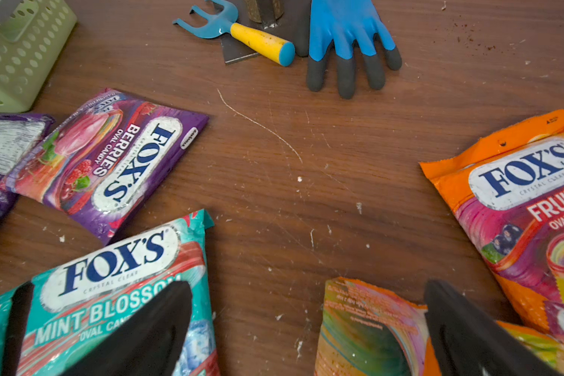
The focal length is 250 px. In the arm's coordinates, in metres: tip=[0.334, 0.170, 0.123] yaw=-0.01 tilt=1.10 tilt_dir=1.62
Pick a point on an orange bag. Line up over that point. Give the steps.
Orange bag: at (552, 220)
Going straight down, the gripper lands at: (314, 321)
Gap right in the picture ≈ 0.173 m
Gap up in the picture ≈ 0.056 m
Picture right, in the arm's axes = (cos(yaw), sin(yaw)) = (cos(-0.01), sin(-0.01)) = (1.000, -0.010)
Picture up, in the arm's axes = (-sin(yaw), cos(yaw)) = (0.010, 1.000)
Move = gap right · picture right + gap up · picture up = 0.173 · (1.000, -0.010) + 0.056 · (0.010, 1.000) = (0.174, 0.054) m
New position = tip + move = (0.334, 0.170) + (0.174, 0.054) = (0.508, 0.224) m
Length of the move = √(0.174² + 0.054²) = 0.182 m
Lined up to begin with (within 0.02 m)? 0.182 ≥ 0.02, so no
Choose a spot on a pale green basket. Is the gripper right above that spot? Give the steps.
Pale green basket: at (11, 58)
Going straight down, the gripper lands at: (314, 321)
Gap right in the picture ≈ -0.362 m
Gap up in the picture ≈ 0.252 m
Picture right, in the arm's axes = (cos(yaw), sin(yaw)) = (cos(-0.01), sin(-0.01)) = (1.000, -0.010)
Picture up, in the arm's axes = (-sin(yaw), cos(yaw)) = (0.010, 1.000)
Move = gap right · picture right + gap up · picture up = -0.362 · (1.000, -0.010) + 0.252 · (0.010, 1.000) = (-0.359, 0.256) m
New position = tip + move = (0.334, 0.170) + (-0.359, 0.256) = (-0.025, 0.426) m
Length of the move = √((-0.359)² + 0.256²) = 0.441 m
Lined up (within 0.02 m)? 0.441 ≥ 0.02, so no
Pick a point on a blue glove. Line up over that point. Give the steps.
Blue glove: at (344, 16)
Going straight down, the gripper lands at: (314, 321)
Gap right in the picture ≈ 0.050 m
Gap up in the picture ≈ 0.301 m
Picture right, in the arm's axes = (cos(yaw), sin(yaw)) = (cos(-0.01), sin(-0.01)) = (1.000, -0.010)
Picture up, in the arm's axes = (-sin(yaw), cos(yaw)) = (0.010, 1.000)
Move = gap right · picture right + gap up · picture up = 0.050 · (1.000, -0.010) + 0.301 · (0.010, 1.000) = (0.053, 0.300) m
New position = tip + move = (0.334, 0.170) + (0.053, 0.300) = (0.387, 0.470) m
Length of the move = √(0.053² + 0.300²) = 0.305 m
Lined up to begin with (within 0.02 m)? 0.305 ≥ 0.02, so no
